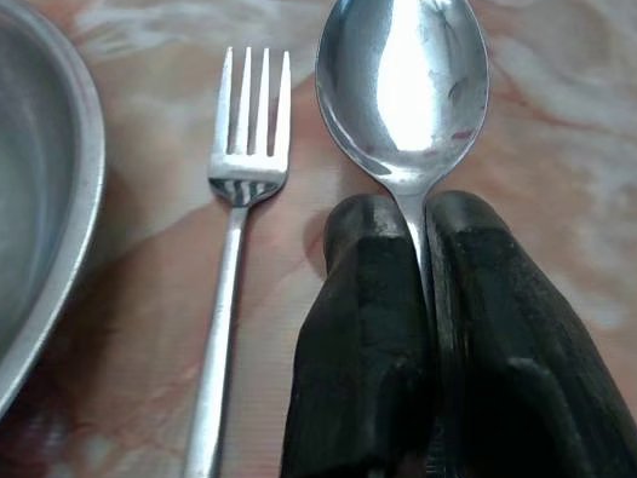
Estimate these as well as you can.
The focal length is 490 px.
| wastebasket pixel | No wastebasket visible. |
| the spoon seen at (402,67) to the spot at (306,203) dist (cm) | 4.5 |
